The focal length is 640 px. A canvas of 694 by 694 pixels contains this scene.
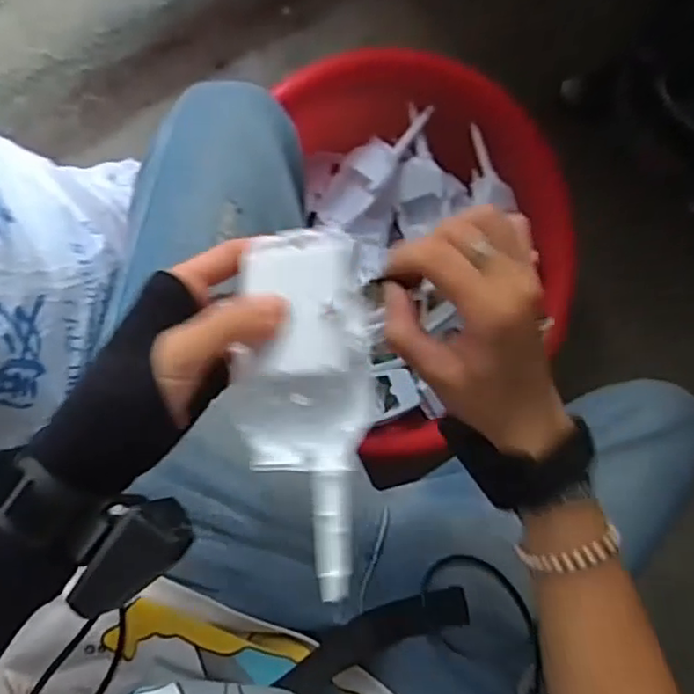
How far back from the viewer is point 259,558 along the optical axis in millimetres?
408

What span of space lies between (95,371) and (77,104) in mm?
602

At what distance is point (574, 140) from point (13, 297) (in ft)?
2.921

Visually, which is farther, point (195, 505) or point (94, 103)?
point (94, 103)

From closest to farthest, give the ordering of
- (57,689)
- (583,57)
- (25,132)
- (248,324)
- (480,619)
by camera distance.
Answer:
1. (248,324)
2. (57,689)
3. (480,619)
4. (25,132)
5. (583,57)

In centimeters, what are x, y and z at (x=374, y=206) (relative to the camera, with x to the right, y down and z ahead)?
(2.3, -15.8, 79.5)

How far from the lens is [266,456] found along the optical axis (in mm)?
294

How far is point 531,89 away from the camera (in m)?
1.018

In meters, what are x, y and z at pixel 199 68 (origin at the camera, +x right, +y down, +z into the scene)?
(-0.193, -0.341, 0.832)

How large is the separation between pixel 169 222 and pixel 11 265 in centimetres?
11.9

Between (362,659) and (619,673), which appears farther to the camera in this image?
(362,659)

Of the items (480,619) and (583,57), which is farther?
(583,57)

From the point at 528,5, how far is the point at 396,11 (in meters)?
0.170

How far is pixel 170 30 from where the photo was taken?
77.7 centimetres

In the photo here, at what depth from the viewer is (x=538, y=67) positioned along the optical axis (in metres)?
1.005

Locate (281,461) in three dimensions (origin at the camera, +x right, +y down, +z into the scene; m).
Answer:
(-0.033, 0.055, 0.293)

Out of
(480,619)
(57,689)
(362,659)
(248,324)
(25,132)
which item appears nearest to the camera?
(248,324)

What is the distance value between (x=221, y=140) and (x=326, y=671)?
36.6 cm

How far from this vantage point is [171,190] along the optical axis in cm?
45.9

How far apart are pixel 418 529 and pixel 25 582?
0.933ft

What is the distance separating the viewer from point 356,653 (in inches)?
15.39

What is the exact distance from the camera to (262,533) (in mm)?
414

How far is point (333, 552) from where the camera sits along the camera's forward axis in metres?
0.278
